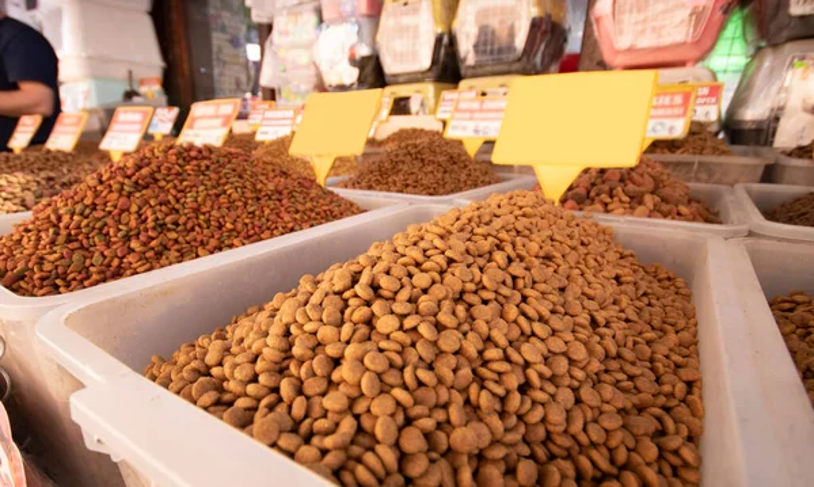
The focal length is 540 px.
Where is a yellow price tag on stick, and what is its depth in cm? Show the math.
Position in the image: (574, 124)
Endpoints: (493, 152), (651, 99)
Apparent size = √((651 - 493)² + (152 - 99)²) = 167 px
Actual size ≈ 16.5 cm
Distance = focal length × actual size / apparent size = 540 × 16.5 / 167 = 53.4 cm
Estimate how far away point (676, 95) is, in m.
0.67
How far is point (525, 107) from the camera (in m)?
0.56
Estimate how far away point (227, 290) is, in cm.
41.6
